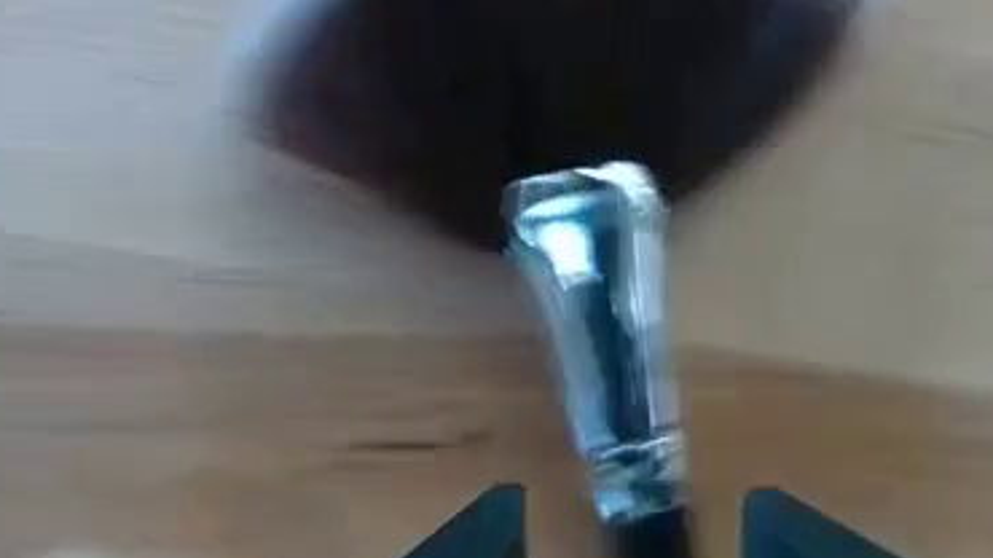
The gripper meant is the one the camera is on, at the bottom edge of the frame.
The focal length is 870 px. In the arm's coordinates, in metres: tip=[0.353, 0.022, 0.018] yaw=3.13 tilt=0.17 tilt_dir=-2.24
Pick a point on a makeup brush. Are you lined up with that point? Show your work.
Makeup brush: at (607, 317)
Going straight down, the gripper lands at: (640, 513)
Gap right in the picture ≈ -0.005 m
Gap up in the picture ≈ 0.027 m
Picture right, in the arm's axes = (cos(yaw), sin(yaw)) = (cos(3.13), sin(3.13)) = (-1.000, 0.012)
Picture up, in the arm's axes = (-sin(yaw), cos(yaw)) = (-0.012, -1.000)
Move = gap right × picture right + gap up × picture up = -0.005 × (-1.000, 0.012) + 0.027 × (-0.012, -1.000) = (0.005, -0.027) m
Goal = tip + move = (0.353, 0.022) + (0.005, -0.027) = (0.358, -0.005) m
Distance to move = √(0.005² + (-0.027)²) = 0.027 m
Lined up (within 0.02 m)? 0.027 ≥ 0.02, so no
